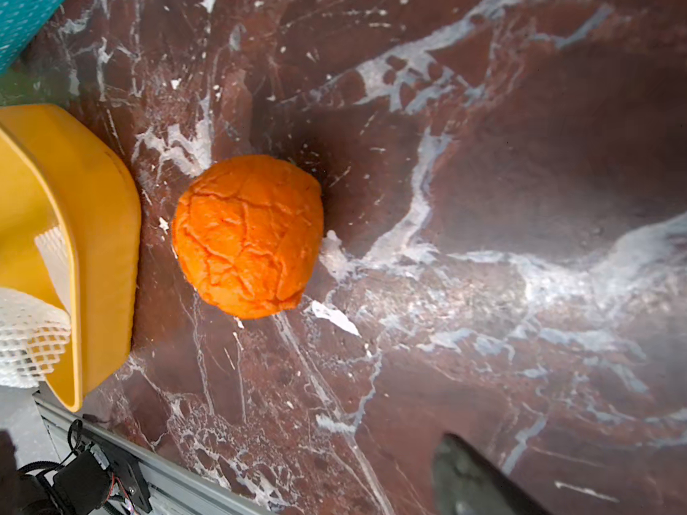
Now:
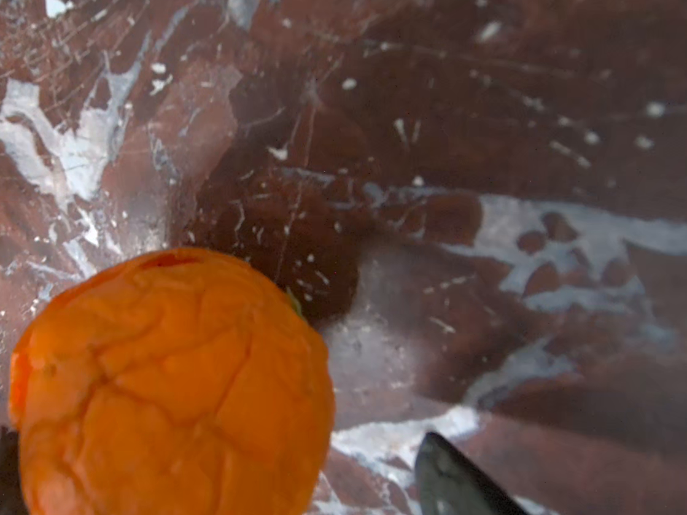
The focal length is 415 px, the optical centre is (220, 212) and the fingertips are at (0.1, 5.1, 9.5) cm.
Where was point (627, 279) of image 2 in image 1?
[442, 70]
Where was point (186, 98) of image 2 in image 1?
[230, 94]
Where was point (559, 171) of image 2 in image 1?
[380, 35]
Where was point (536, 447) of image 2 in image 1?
[467, 204]
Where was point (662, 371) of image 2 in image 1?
[494, 112]
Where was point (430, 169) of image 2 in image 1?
[330, 68]
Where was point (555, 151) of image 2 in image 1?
[373, 27]
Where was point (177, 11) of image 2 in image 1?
[214, 58]
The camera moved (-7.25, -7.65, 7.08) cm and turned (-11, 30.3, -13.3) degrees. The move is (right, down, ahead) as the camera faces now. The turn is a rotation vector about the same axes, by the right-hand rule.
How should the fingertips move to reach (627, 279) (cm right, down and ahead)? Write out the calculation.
Match in image 1: (442, 70)
Lens distortion: small
With the camera's turn undone = (442, 70) rotated by (11, -30.3, 13.3) degrees = (245, 29)
Shift in x = 245 − 627 = -382 px
Pixels from centre = 245 − 220 = 25 px
Depth = (focal length × move right − pixels from centre × move ahead) ÷ shift = (415 × (-7.25) − 25 × 7.08) ÷ (-382) = (-3008.75 − 177) ÷ (-382) = -3185.75 ÷ (-382) = 8.3 cm
Right of the camera = (x − centre x) × depth ÷ focal length = (627 − 220) × 8.3 ÷ 415 = 8.1 cm
Down from the camera = (y − centre y) × depth ÷ focal length = (279 − 212) × 8.3 ÷ 415 = 1.3 cm
From the fingertips = (right, down, depth) − fingertips = (8.1, 1.3, 8.3) − (0.1, 5.1, 9.5) = (8.0, -3.8, -1.2) cm
Would closing now pinch that exact spot? no
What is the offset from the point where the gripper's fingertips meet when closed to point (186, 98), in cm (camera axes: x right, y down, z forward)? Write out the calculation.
Match in image 1: (230, 94)
Lens distortion: small
With the camera's turn undone = (230, 94) rotated by (11, -30.3, 13.3) degrees = (29, -43)
Shift in x = 29 − 186 = -157 px
Pixels from centre = 29 − 220 = -191 px
Depth = (focal length × move right − pixels from centre × move ahead) ÷ shift = (415 × (-7.25) − (-191) × 7.08) ÷ (-157) = (-3008.75 − (-1352.28)) ÷ (-157) = -1656.47 ÷ (-157) = 10.6 cm
Right of the camera ≈ -0.8 cm
Down from the camera ≈ -2.7 cm
From the fingertips = (right, down, depth) − fingertips = (-0.8, -2.7, 10.6) − (0.1, 5.1, 9.5) = (-0.9, -7.8, 1.1) cm
Would closing now pinch that exact spot? no
